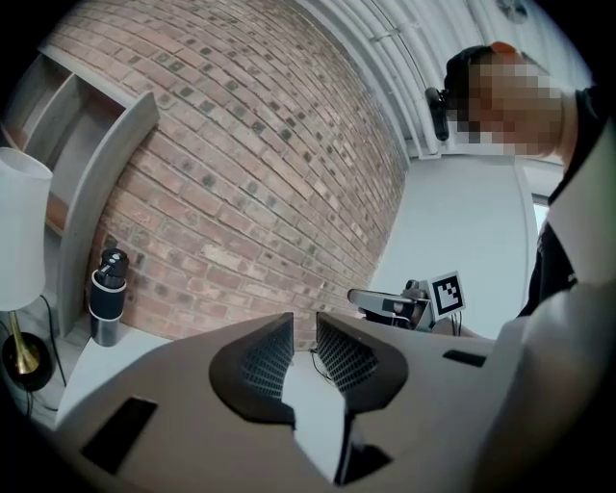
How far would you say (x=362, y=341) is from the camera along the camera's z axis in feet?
0.210

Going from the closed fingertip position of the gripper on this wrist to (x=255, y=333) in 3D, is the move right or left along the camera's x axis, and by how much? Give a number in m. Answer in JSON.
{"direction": "left", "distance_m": 0.038}

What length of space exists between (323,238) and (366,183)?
17.73 inches

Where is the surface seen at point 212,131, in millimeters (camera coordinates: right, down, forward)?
(-274, -328, 312)

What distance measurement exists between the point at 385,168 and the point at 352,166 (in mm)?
426

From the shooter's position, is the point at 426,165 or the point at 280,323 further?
the point at 426,165

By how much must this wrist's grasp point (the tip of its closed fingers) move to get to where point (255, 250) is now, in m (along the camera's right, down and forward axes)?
(-0.183, -0.033, 0.364)

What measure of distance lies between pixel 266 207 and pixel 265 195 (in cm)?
3.8

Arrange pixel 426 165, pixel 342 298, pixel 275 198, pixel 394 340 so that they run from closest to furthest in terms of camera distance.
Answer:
pixel 394 340
pixel 275 198
pixel 342 298
pixel 426 165

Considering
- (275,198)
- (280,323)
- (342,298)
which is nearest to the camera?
(280,323)

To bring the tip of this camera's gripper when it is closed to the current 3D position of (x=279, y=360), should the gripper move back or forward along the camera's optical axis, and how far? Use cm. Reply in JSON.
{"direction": "back", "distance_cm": 2.1}

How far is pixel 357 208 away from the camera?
2.537 feet

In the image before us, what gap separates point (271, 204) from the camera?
0.476 meters

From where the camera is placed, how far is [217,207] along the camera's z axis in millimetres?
374

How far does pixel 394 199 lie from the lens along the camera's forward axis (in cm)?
107.6

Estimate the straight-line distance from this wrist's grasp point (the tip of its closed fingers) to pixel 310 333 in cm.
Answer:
77.9

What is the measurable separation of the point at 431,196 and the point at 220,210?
1.538 m

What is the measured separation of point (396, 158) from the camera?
3.344 feet

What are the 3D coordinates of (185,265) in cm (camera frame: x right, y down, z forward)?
(-35.2, 5.9, 34.6)

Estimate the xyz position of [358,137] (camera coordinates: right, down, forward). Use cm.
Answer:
(28.6, -60.4, 68.4)

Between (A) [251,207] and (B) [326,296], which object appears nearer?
(A) [251,207]

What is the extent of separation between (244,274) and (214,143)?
1.378 feet

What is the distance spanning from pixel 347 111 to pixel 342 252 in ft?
2.548

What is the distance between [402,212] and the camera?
3.759 ft

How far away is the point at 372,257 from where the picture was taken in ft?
3.240

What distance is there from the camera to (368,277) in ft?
3.334

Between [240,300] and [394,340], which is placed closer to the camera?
[394,340]
